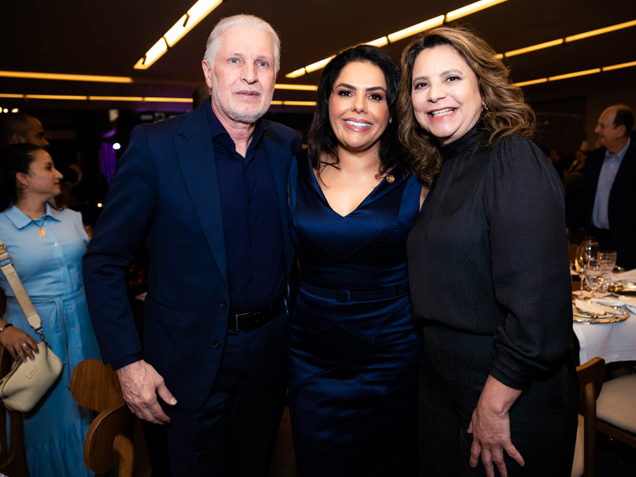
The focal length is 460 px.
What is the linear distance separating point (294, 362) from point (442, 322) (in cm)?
79

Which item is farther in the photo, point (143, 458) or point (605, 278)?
point (605, 278)

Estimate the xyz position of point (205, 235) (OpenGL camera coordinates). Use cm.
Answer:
(-38, 1, -154)

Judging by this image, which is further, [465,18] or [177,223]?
[465,18]

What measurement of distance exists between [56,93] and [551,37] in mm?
9849

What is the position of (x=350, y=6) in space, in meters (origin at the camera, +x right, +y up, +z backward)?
(0.38, 2.71, -5.34)

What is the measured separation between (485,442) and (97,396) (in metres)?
1.19

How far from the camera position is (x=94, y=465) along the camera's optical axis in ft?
3.81

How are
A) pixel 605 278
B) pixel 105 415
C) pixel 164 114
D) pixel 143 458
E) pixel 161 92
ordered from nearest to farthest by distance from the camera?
pixel 105 415 → pixel 143 458 → pixel 605 278 → pixel 161 92 → pixel 164 114

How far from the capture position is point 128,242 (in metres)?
1.53

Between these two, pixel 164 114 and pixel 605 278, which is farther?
pixel 164 114

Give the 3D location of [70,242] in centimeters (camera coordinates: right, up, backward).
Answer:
(-127, -2, -239)

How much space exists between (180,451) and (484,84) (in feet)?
5.27

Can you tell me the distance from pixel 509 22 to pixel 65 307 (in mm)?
6244

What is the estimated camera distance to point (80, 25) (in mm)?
5678

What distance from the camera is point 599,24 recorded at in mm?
6241

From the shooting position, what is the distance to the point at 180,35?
6339 millimetres

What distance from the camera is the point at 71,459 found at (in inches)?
90.8

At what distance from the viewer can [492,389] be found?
118 centimetres

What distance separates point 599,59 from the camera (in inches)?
327

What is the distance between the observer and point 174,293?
5.20 feet

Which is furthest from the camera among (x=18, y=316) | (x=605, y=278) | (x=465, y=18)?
(x=465, y=18)

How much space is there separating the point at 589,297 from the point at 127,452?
2.53m
